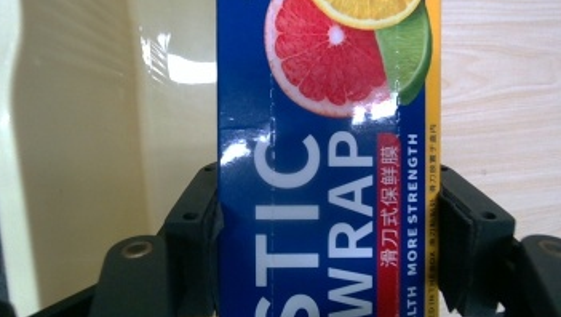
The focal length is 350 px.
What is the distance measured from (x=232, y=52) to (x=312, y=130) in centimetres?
2.7

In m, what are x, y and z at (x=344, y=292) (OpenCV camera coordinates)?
(0.016, 0.033, 0.084)

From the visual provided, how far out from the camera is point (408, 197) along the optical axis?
8.5cm

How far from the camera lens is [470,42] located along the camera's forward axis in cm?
31.4

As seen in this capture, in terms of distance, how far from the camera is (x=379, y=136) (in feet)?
0.278

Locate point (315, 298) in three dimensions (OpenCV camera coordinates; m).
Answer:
(0.009, 0.034, 0.084)

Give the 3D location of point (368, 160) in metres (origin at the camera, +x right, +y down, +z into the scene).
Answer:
(0.022, 0.001, 0.085)

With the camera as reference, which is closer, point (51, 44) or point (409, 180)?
point (409, 180)

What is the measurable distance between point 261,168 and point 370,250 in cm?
3.3

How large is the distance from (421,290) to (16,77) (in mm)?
157

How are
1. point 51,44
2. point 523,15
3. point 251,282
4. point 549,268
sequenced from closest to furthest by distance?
1. point 549,268
2. point 251,282
3. point 51,44
4. point 523,15

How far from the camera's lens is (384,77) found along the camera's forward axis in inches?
3.34

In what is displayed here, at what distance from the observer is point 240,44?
8.4 centimetres

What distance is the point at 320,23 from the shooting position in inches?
3.32

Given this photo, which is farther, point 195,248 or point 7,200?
point 7,200

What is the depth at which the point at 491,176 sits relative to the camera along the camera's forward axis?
0.335 meters

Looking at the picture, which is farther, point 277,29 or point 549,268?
point 277,29

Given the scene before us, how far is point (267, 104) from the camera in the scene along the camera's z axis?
0.278ft

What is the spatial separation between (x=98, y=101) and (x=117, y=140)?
32 millimetres

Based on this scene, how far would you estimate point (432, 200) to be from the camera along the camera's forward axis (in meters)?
0.085

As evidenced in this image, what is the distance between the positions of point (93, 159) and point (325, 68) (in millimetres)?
161

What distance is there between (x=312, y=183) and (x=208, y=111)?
21.5cm

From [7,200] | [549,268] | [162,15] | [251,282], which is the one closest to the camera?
[549,268]
